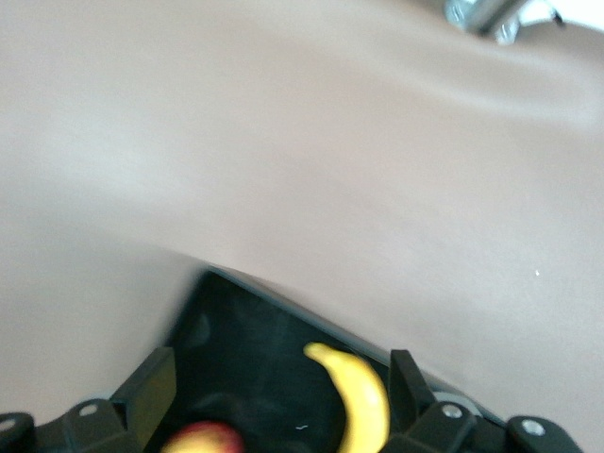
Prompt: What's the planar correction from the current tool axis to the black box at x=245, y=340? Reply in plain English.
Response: The gripper should go 5.4 centimeters left and 7.6 centimeters down.

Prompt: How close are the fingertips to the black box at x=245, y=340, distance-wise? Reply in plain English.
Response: Roughly 24.3 centimeters.

